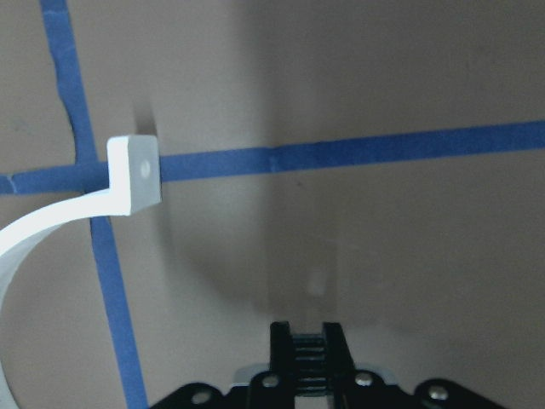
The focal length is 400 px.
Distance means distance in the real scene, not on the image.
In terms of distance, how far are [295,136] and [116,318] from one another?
4.52 inches

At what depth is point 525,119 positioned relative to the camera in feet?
0.488

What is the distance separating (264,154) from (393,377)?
0.387ft

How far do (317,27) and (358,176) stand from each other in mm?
57

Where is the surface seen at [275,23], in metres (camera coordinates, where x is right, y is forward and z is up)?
(-0.001, 0.140, 0.064)

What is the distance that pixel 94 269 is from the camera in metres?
0.174

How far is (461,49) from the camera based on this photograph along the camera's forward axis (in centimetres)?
14.1

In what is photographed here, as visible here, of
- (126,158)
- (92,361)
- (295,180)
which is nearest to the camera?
(126,158)

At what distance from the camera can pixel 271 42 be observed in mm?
142

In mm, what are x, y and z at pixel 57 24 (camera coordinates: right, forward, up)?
(-80, 143, 65)

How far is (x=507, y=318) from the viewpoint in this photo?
0.171 meters

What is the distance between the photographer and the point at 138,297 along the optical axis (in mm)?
177

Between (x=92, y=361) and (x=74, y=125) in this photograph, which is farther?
(x=92, y=361)

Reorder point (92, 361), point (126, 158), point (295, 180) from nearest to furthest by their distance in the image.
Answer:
point (126, 158)
point (295, 180)
point (92, 361)

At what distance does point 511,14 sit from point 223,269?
144 millimetres

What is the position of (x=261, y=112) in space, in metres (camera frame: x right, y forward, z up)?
(-0.007, 0.149, 0.035)

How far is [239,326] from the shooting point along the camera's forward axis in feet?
0.587

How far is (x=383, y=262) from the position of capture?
167mm

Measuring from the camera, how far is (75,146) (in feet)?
0.519

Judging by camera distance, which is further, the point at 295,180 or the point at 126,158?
the point at 295,180

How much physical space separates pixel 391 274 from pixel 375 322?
0.079ft

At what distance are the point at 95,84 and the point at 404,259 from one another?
13.9 cm
